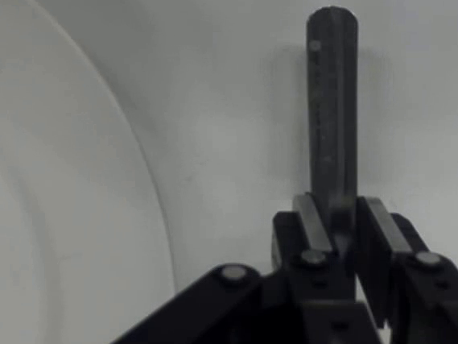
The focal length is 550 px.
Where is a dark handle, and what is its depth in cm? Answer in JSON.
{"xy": [333, 103], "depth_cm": 16.5}
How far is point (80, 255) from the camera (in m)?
0.174
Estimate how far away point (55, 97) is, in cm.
16.5
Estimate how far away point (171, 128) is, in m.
0.185
